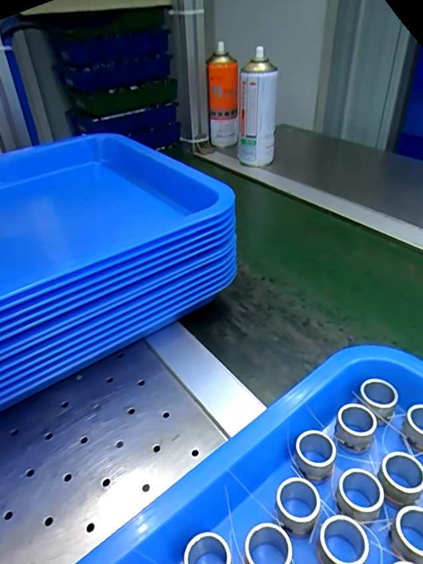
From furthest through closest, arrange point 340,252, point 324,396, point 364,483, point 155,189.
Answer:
point 155,189
point 340,252
point 324,396
point 364,483

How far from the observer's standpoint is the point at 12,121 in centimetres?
50.6

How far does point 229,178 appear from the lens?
678mm

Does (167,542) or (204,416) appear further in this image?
(204,416)

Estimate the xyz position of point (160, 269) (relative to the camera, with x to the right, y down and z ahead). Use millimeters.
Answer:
(-41, -10, 320)

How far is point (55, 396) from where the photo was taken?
1.080 feet

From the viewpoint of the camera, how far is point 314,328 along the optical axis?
0.39m

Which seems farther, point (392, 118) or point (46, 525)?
point (392, 118)

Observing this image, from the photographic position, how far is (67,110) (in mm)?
1452

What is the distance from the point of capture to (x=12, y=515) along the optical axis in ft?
0.84

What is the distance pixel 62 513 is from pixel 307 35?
5.689 ft

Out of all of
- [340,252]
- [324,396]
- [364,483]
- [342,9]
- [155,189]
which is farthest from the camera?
[342,9]

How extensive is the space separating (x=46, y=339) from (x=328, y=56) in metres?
1.68

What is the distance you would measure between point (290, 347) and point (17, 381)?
0.23 metres

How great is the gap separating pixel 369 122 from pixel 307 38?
0.44 meters

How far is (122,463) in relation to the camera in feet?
0.92

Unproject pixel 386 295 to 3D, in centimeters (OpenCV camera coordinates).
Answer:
(18.1, 1.4, 41.2)

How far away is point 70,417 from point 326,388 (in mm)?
196

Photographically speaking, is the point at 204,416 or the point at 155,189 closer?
the point at 204,416

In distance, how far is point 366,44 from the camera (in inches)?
67.08

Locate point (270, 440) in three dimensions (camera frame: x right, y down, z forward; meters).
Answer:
(0.038, 0.103, 0.258)

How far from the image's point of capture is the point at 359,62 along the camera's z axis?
5.707 feet

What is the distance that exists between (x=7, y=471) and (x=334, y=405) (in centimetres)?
23.4
